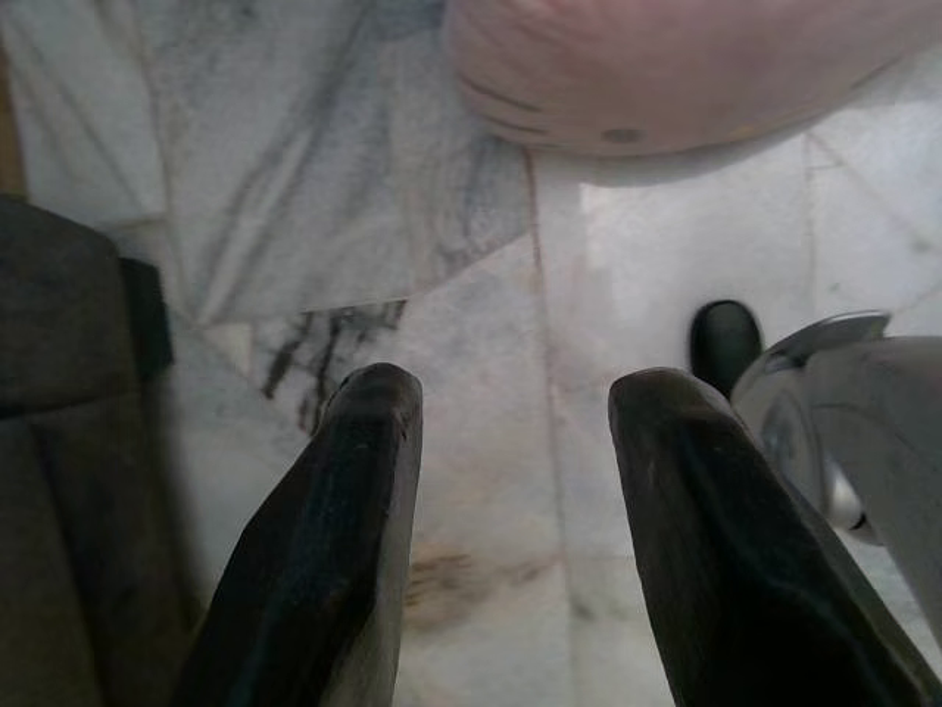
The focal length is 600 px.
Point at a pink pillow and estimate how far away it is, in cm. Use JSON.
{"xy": [596, 77], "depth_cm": 37.8}
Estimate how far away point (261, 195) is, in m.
0.672
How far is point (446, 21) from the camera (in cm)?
39.7
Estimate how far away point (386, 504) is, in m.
0.063
